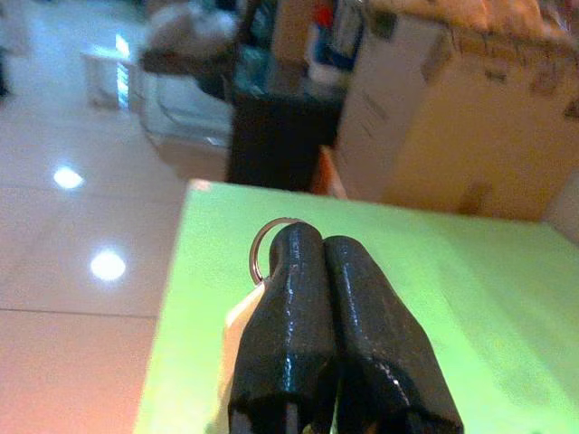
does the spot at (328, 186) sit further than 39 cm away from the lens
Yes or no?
Yes.
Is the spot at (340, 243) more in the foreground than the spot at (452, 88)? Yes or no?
Yes.
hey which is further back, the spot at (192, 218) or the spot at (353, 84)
The spot at (353, 84).
